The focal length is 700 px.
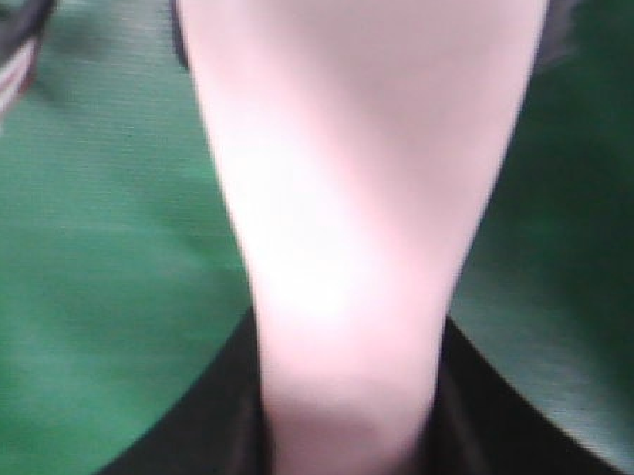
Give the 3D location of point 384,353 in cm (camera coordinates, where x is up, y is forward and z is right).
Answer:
(-1.5, 9.3, 0.9)

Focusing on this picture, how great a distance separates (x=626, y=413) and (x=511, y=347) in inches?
1.38

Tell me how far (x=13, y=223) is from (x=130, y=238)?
0.025 meters

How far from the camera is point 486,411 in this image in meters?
0.084

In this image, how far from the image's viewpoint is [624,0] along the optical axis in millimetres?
123

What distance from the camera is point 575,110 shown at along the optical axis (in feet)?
0.443

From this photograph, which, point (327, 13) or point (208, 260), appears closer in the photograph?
point (327, 13)

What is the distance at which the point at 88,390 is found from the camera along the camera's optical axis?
0.174 m

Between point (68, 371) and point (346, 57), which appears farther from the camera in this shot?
point (68, 371)

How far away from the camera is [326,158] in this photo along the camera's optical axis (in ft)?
0.272

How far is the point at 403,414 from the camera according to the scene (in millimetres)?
101

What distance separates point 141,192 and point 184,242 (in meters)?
0.014

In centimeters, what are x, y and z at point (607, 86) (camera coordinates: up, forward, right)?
(2.9, 13.1, 5.5)

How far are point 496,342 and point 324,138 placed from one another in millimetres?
99

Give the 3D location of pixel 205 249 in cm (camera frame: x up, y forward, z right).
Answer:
(-0.3, 15.4, -2.4)

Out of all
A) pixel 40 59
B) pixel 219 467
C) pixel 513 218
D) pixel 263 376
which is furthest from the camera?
pixel 513 218

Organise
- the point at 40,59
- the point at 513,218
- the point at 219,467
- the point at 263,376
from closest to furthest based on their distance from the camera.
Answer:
the point at 219,467, the point at 263,376, the point at 40,59, the point at 513,218

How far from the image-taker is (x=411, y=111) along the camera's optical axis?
0.265 feet

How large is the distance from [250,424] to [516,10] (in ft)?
0.188

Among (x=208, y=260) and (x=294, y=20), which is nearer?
(x=294, y=20)

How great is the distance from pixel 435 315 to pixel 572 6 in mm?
66

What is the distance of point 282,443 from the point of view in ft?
0.326

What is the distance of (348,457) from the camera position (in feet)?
0.315
